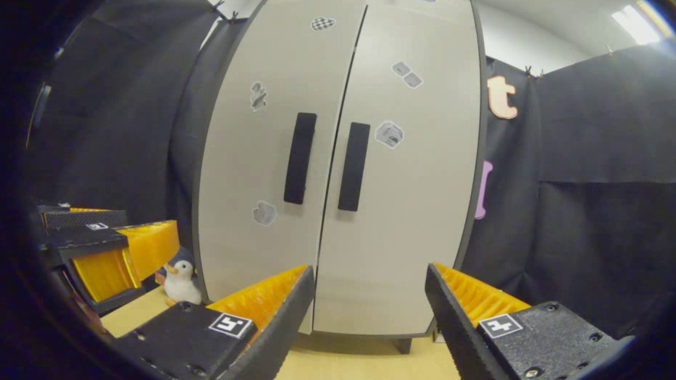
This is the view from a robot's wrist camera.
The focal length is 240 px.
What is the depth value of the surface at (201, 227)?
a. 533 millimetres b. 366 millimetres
b
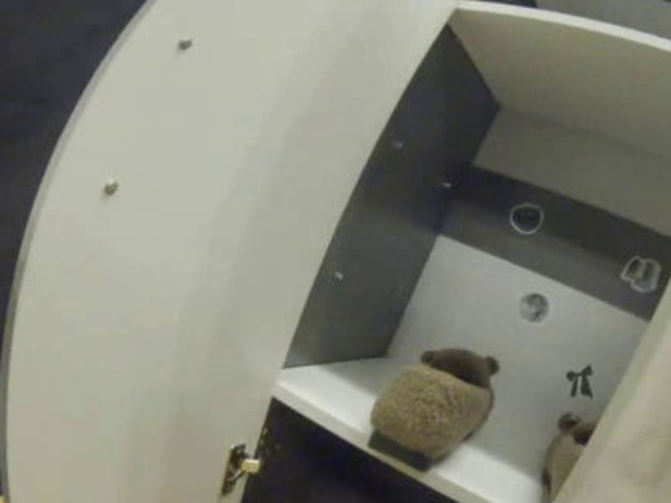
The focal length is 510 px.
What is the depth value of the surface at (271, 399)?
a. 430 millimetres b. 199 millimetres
a
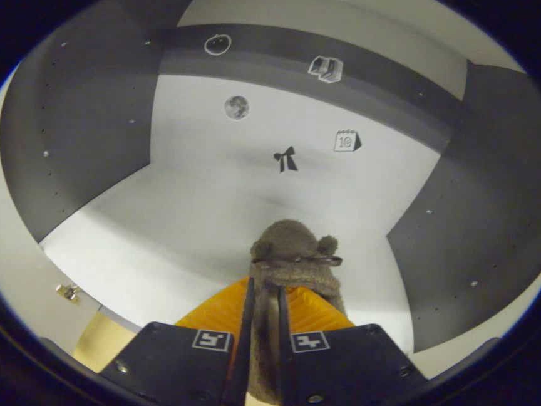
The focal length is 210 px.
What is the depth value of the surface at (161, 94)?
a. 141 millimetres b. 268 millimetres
b
